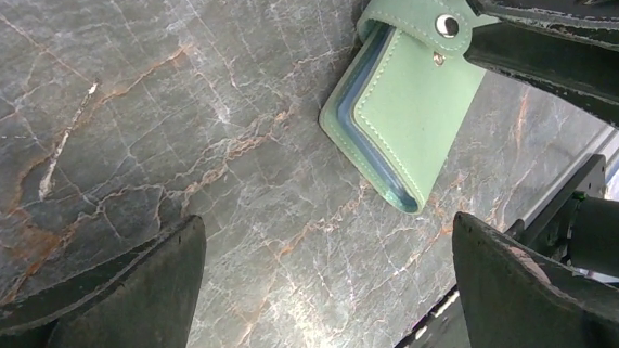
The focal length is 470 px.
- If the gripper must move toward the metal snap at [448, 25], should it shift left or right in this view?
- right
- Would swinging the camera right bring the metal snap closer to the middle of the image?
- yes
